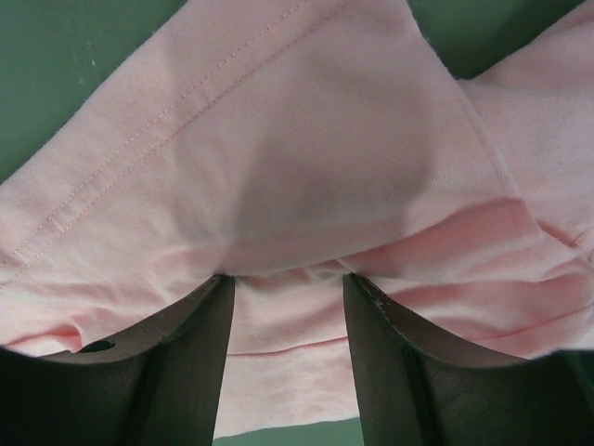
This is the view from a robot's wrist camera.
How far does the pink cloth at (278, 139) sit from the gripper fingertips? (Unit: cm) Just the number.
6.1

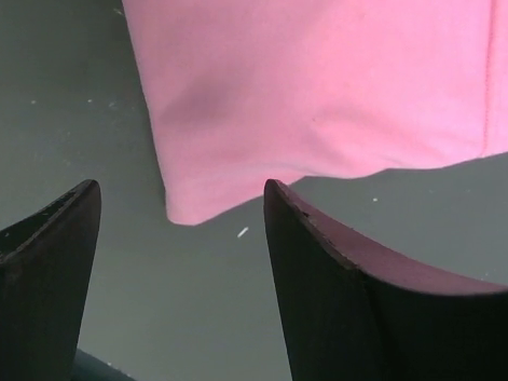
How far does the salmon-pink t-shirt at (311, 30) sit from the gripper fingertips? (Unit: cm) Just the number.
8.6

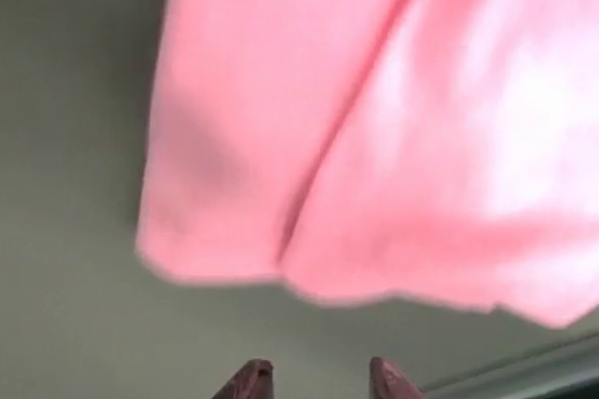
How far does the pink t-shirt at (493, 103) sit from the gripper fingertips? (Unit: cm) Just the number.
8.4

